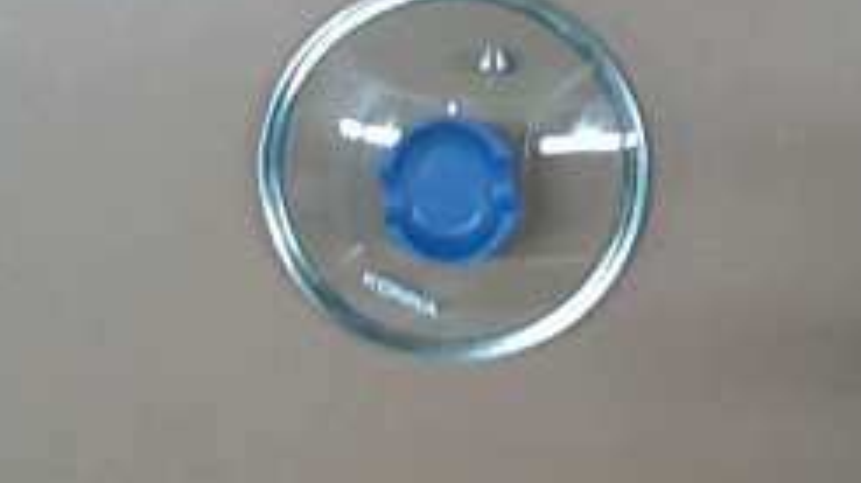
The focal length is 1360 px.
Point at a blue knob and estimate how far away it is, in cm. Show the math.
Pixel: (449, 176)
Edge pixels: (449, 117), (449, 264)
Apparent span = 264 - 117 = 147 px
Real span ≈ 6.1 cm
Distance from the camera = focal length * real span / apparent span = 1360 * 6.1 / 147 = 56.4 cm
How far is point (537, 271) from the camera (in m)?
0.622
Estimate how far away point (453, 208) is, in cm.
56.1
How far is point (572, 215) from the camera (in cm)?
61.8
